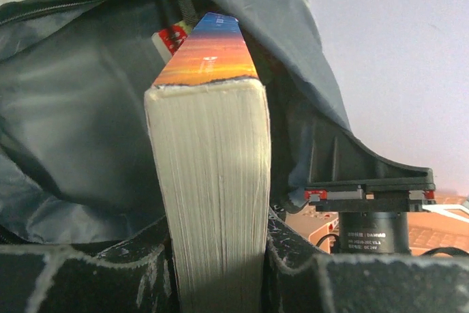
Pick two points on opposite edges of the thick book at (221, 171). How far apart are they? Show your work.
Real size ≈ 2.6 cm
Edge pixels: (159, 183), (270, 163)
Apparent size = sqrt((270 - 159)^2 + (183 - 163)^2) = 113 px
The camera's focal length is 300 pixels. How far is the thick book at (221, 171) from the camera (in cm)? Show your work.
Distance = focal length * real size / apparent size = 300 * 2.6 / 113 = 6.9 cm
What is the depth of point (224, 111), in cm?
6.2
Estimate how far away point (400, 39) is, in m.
0.535
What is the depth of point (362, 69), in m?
0.604
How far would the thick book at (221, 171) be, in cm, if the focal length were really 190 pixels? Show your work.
Distance = focal length * real size / apparent size = 190 * 2.6 / 113 = 4.4 cm
